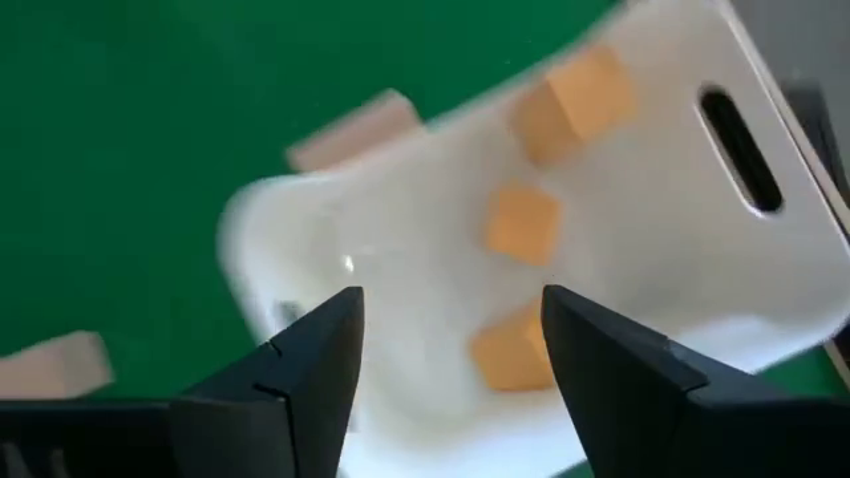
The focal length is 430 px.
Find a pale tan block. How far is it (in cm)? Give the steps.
Position in the image: (385, 118)
Edge pixels: (291, 165), (411, 105)
Size in the image = sqrt((411 - 291)^2 + (165 - 105)^2) = 134 px
True size: about 7.3 cm
Distance = focal length * true size / size in the image = 430 * 7.3 / 134 = 23.4 cm
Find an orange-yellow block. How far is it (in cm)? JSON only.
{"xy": [577, 105], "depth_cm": 17.0}
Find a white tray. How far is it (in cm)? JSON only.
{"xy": [727, 274], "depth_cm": 20.6}
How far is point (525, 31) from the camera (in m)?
0.24
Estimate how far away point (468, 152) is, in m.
0.23
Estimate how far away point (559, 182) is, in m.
0.23
